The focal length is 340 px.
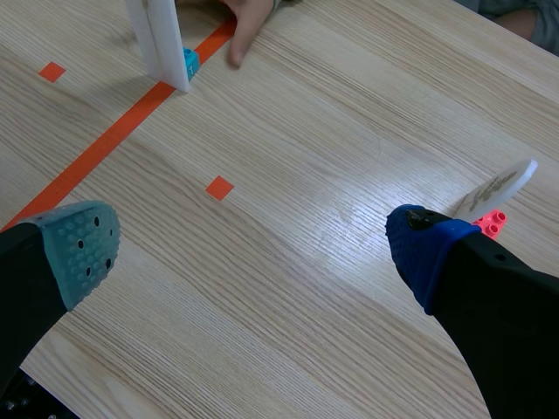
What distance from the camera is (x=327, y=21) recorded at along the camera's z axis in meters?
0.41

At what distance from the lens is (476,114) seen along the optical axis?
1.274 feet

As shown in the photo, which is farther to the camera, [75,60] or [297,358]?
[75,60]

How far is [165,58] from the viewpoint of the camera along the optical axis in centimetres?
32.4

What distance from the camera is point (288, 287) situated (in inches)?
11.87

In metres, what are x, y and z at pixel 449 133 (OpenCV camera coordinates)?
(0.182, -0.082, 0.375)

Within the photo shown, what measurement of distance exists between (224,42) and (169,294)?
282 millimetres

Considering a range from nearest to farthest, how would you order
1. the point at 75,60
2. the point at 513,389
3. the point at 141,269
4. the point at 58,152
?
1. the point at 513,389
2. the point at 141,269
3. the point at 58,152
4. the point at 75,60

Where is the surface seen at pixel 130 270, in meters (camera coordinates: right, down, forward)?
(-0.133, 0.054, 0.293)

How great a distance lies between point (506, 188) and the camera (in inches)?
10.27

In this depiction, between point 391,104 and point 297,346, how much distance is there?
0.27 metres

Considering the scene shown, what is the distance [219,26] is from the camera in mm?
395

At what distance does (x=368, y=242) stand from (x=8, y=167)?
34.3 cm

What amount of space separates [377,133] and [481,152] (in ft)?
0.39

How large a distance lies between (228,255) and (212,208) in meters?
0.05

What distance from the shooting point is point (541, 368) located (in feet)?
0.20

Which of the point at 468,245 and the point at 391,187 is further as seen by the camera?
the point at 391,187

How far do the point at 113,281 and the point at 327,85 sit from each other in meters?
0.29

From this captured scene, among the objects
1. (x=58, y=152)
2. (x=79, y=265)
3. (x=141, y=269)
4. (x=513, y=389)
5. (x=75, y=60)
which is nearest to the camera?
(x=513, y=389)

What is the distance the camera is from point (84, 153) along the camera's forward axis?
325mm

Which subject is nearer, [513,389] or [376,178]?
[513,389]

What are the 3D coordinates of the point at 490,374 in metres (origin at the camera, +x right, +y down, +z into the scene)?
(0.045, 0.036, 0.073)

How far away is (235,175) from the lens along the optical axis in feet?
1.09
